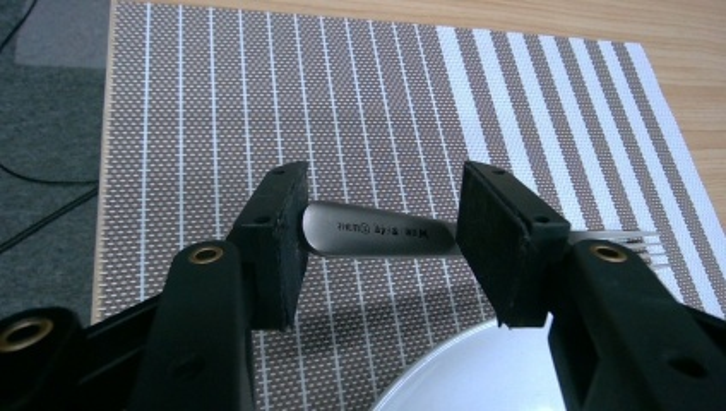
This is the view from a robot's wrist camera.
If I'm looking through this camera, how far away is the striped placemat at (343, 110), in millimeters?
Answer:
Approximately 173 mm.
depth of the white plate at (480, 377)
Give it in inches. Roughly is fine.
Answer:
Approximately 5 in.
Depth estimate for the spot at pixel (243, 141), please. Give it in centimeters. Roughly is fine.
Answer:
Approximately 16 cm.
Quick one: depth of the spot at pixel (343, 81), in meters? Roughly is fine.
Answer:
Approximately 0.18 m.
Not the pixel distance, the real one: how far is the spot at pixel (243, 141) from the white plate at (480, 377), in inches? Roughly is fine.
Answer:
Approximately 5 in.
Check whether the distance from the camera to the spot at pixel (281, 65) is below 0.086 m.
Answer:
No.
